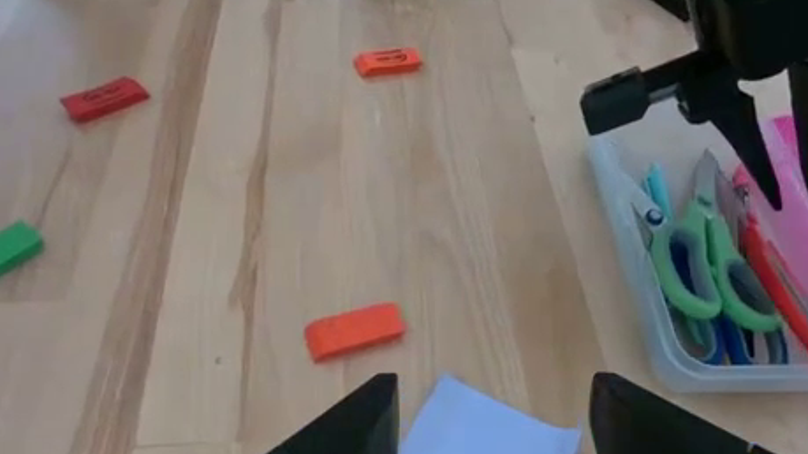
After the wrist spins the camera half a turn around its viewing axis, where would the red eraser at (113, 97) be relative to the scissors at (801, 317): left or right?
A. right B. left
A. right
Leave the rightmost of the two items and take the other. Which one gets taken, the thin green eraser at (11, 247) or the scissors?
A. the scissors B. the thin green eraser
B. the thin green eraser
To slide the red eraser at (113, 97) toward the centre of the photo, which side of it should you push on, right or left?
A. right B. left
B. left
